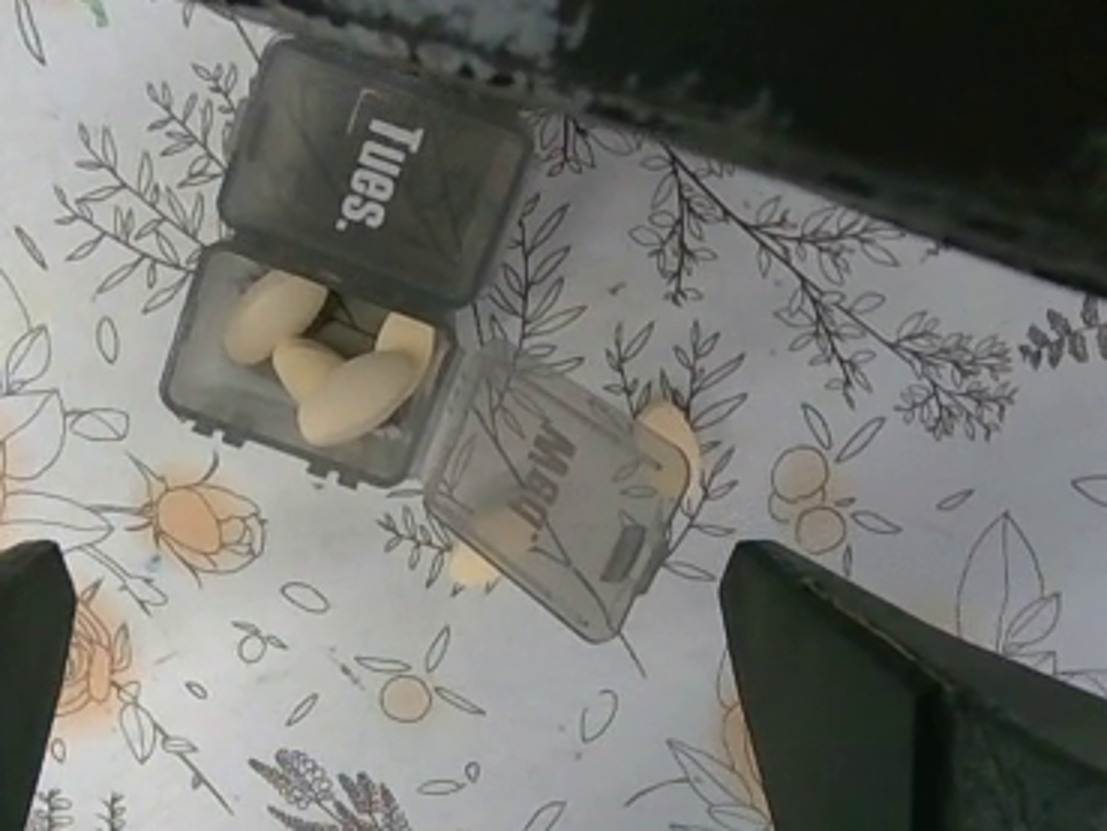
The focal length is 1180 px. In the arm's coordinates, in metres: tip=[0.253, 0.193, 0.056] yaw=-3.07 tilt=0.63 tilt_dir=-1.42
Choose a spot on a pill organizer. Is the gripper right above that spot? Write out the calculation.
Pill organizer: pixel (373, 184)
Where the gripper would land: (402, 502)
Gap right in the image ≈ -0.003 m
Gap up in the image ≈ 0.047 m
Image right, in the arm's axes = (cos(yaw), sin(yaw)) = (cos(-3.07), sin(-3.07)) = (-0.997, -0.072)
Image up, in the arm's axes = (-sin(yaw), cos(yaw)) = (0.072, -0.997)
Move = gap right × image right + gap up × image up = -0.003 × (-0.997, -0.072) + 0.047 × (0.072, -0.997) = (0.006, -0.047) m
Goal = tip + move = (0.253, 0.193) + (0.006, -0.047) = (0.259, 0.146) m
Distance to move = √(0.006² + (-0.047)²) = 0.047 m
Lined up (within 0.02 m)? 0.047 ≥ 0.02, so no
